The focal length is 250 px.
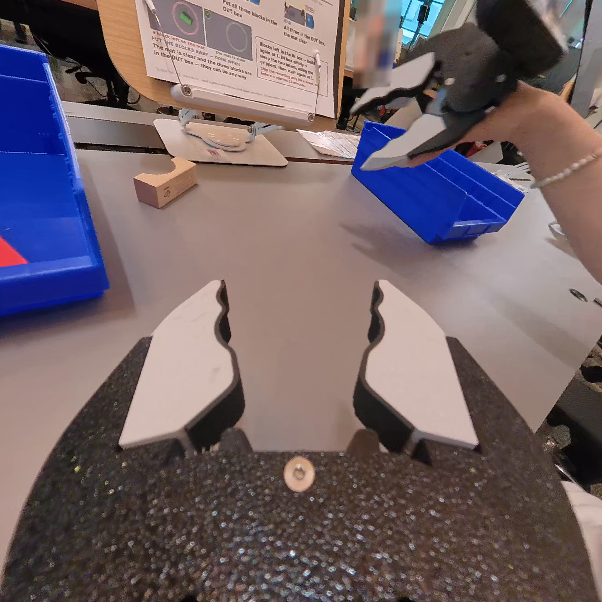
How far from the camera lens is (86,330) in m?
0.202

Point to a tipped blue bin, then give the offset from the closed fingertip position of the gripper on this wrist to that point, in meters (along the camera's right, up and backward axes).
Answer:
(443,198), offset (0.236, 0.158, -0.275)

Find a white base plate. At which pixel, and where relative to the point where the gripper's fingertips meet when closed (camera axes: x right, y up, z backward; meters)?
[221,143], offset (-0.148, 0.285, -0.331)

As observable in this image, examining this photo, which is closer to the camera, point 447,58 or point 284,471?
point 284,471

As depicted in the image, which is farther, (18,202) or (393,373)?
(18,202)

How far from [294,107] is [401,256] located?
29.2 centimetres

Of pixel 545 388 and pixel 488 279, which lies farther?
pixel 488 279

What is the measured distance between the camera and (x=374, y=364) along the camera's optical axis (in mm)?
77

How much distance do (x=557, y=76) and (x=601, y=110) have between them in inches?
145.85

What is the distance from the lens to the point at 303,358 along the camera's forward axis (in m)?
0.240

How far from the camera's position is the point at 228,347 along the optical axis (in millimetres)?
85

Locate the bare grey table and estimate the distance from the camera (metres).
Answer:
(293, 234), 0.368 metres

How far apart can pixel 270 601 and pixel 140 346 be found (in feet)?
0.240

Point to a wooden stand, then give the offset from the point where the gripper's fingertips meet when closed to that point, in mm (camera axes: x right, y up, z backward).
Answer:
(241, 49), offset (-81, 335, -203)

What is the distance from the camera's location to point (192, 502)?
0.148 feet

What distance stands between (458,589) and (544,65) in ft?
1.168

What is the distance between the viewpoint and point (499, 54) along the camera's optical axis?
8.80 inches

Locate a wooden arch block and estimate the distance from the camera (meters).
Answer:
(164, 182), 0.313 meters

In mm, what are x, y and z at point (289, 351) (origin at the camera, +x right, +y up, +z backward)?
(-11, -48, -240)

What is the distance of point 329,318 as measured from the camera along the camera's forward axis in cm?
28.2

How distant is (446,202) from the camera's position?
0.414 metres

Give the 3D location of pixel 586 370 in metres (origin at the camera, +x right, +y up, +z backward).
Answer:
(1.160, -0.281, -1.027)
